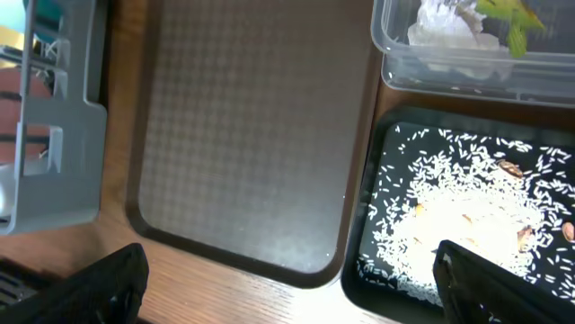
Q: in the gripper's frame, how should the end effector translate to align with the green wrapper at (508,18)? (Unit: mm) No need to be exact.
122 mm right, then 76 mm up
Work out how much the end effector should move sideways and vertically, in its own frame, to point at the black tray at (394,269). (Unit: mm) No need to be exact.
108 mm right, then 146 mm down
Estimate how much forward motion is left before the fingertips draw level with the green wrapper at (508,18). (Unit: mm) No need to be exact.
106 mm
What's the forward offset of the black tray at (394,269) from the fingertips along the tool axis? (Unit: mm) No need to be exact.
146 mm
